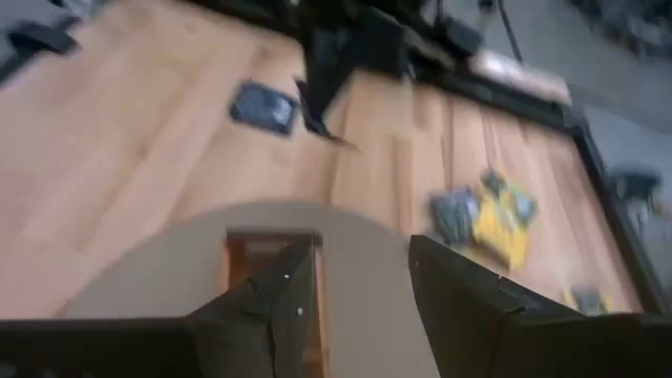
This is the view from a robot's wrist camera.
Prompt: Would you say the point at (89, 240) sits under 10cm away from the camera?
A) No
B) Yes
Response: A

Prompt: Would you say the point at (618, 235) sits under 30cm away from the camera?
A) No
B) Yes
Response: A

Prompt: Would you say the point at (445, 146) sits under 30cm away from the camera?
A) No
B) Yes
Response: A

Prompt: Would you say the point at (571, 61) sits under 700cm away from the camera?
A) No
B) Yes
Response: B

